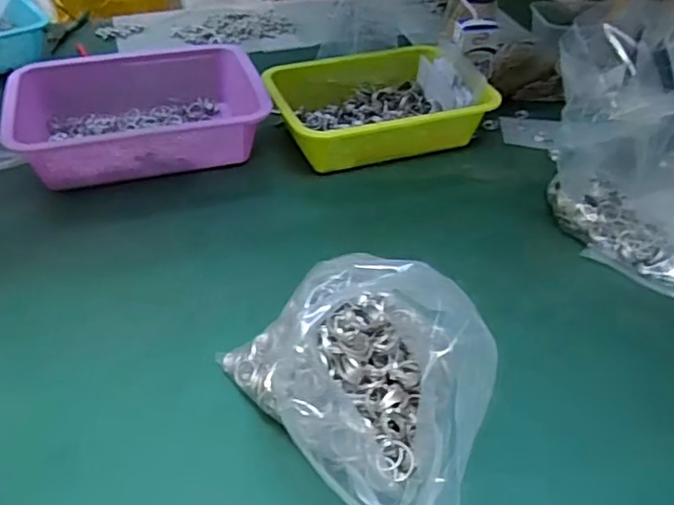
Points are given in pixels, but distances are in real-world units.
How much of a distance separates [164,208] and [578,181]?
462mm

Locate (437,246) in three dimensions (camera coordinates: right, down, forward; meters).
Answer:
(0.108, -0.007, 0.670)

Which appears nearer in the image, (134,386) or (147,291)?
(134,386)

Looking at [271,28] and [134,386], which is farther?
[271,28]

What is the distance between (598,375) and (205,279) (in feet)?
1.22

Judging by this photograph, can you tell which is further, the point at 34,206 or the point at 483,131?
the point at 483,131

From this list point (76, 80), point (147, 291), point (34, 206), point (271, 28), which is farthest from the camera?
point (271, 28)

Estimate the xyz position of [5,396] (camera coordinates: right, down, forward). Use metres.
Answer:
(-0.282, 0.122, 0.507)

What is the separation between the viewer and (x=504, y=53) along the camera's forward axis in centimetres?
99.0

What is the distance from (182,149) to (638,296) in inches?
20.47

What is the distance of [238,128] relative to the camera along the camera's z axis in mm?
731

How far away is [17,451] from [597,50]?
2.133 ft

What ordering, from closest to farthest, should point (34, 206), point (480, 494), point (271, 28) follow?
point (480, 494)
point (34, 206)
point (271, 28)

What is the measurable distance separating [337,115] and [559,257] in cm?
35.1

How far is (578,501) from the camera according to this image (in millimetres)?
504

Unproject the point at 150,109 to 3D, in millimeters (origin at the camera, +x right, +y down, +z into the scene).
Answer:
(-256, -197, 832)

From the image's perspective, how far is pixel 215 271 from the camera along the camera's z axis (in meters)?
0.62

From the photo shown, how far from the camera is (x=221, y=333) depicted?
22.16 inches

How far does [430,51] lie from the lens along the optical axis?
0.87 metres

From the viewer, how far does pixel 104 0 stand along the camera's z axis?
4.991ft

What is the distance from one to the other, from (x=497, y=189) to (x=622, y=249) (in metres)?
0.15

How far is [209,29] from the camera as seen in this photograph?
108.0 centimetres

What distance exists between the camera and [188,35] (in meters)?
1.07
